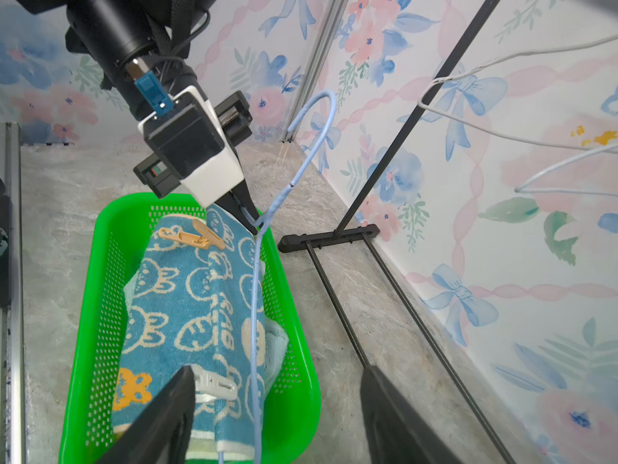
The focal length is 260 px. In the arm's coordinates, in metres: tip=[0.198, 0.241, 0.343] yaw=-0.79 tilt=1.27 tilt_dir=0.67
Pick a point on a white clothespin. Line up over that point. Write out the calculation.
White clothespin: pixel (216, 386)
Spot straight below the gripper: below the picture
Gap right in the picture ~ -0.006 m
Gap up in the picture ~ 0.045 m
Picture right, in the arm's axes = (cos(yaw), sin(yaw)) = (cos(-0.79), sin(-0.79)) = (0.704, -0.710)
Picture up, in the arm's axes = (-sin(yaw), cos(yaw)) = (0.710, 0.704)
Move = gap right * picture right + gap up * picture up = -0.006 * (0.704, -0.710) + 0.045 * (0.710, 0.704) = (0.028, 0.036) m
Target = tip + move = (0.198, 0.241) + (0.028, 0.036) = (0.226, 0.277) m
Distance to move = sqrt(0.028**2 + 0.036**2) = 0.046 m
Lined up before moving (within 0.02 m)? 0.046 >= 0.02, so no
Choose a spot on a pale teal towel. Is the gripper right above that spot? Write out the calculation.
Pale teal towel: pixel (278, 341)
Spot straight below the gripper: below the picture
Gap right in the picture ~ 0.073 m
Gap up in the picture ~ 0.121 m
Picture right, in the arm's axes = (cos(yaw), sin(yaw)) = (cos(-0.79), sin(-0.79)) = (0.704, -0.710)
Picture up, in the arm's axes = (-sin(yaw), cos(yaw)) = (0.710, 0.704)
Move = gap right * picture right + gap up * picture up = 0.073 * (0.704, -0.710) + 0.121 * (0.710, 0.704) = (0.137, 0.033) m
Target = tip + move = (0.198, 0.241) + (0.137, 0.033) = (0.335, 0.274) m
Distance to move = sqrt(0.137**2 + 0.033**2) = 0.141 m
Lined up (within 0.02 m)? 0.141 >= 0.02, so no
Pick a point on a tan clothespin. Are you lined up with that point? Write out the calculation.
Tan clothespin: pixel (192, 237)
Spot straight below the gripper: below the picture
Gap right in the picture ~ -0.072 m
Gap up in the picture ~ 0.220 m
Picture right, in the arm's axes = (cos(yaw), sin(yaw)) = (cos(-0.79), sin(-0.79)) = (0.704, -0.710)
Picture up, in the arm's axes = (-sin(yaw), cos(yaw)) = (0.710, 0.704)
Move = gap right * picture right + gap up * picture up = -0.072 * (0.704, -0.710) + 0.220 * (0.710, 0.704) = (0.106, 0.206) m
Target = tip + move = (0.198, 0.241) + (0.106, 0.206) = (0.304, 0.447) m
Distance to move = sqrt(0.106**2 + 0.206**2) = 0.232 m
Lined up (within 0.02 m)? 0.232 >= 0.02, so no
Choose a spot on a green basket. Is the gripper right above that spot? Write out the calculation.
Green basket: pixel (98, 306)
Spot straight below the gripper: below the picture
Gap right in the picture ~ -0.152 m
Gap up in the picture ~ 0.127 m
Picture right, in the arm's axes = (cos(yaw), sin(yaw)) = (cos(-0.79), sin(-0.79)) = (0.704, -0.710)
Picture up, in the arm's axes = (-sin(yaw), cos(yaw)) = (0.710, 0.704)
Move = gap right * picture right + gap up * picture up = -0.152 * (0.704, -0.710) + 0.127 * (0.710, 0.704) = (-0.017, 0.197) m
Target = tip + move = (0.198, 0.241) + (-0.017, 0.197) = (0.181, 0.438) m
Distance to move = sqrt((-0.017)**2 + 0.197**2) = 0.198 m
Lined up (within 0.02 m)? 0.198 >= 0.02, so no
